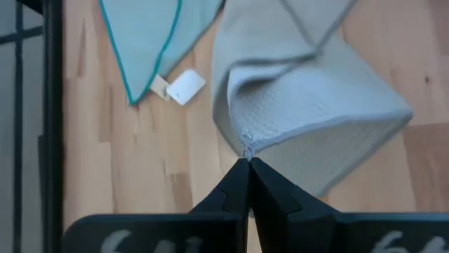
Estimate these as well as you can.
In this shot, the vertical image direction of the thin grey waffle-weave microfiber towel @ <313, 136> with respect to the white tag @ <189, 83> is down.
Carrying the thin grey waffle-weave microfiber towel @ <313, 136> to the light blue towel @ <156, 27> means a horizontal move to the left in the frame.
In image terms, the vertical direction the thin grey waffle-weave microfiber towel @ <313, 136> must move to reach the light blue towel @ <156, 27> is up.
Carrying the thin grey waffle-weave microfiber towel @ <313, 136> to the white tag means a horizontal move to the left in the frame.
